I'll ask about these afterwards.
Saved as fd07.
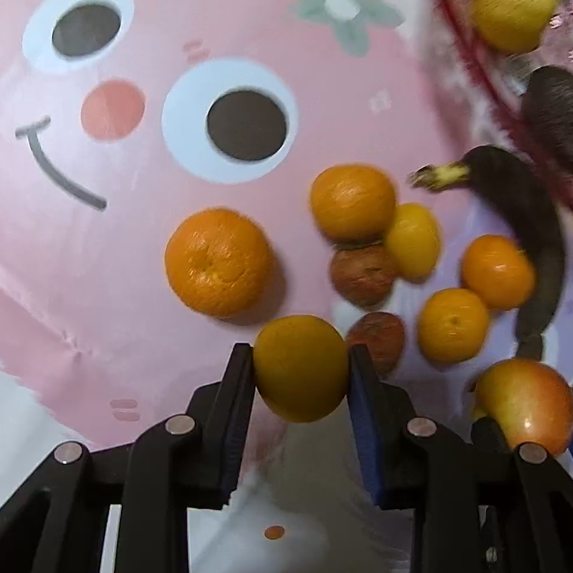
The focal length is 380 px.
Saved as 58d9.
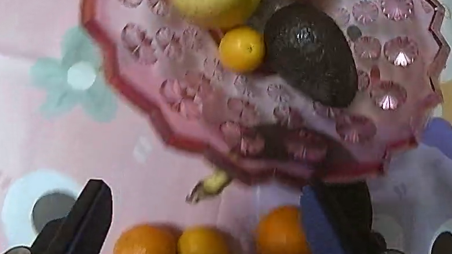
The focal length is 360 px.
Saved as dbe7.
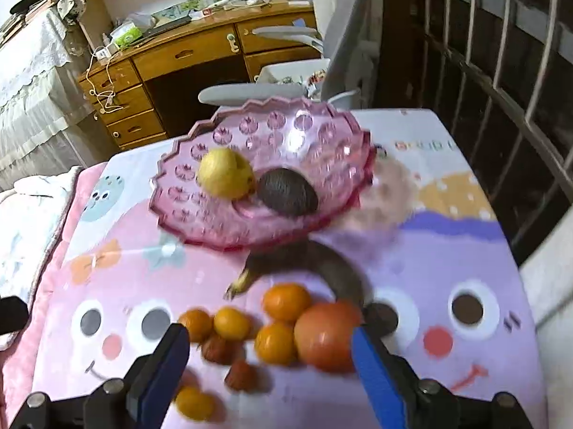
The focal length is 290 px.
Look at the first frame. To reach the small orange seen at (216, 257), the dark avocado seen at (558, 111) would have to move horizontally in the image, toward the left.
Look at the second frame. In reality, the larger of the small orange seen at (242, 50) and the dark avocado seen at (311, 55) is the dark avocado.
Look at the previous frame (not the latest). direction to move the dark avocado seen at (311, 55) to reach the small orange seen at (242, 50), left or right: left
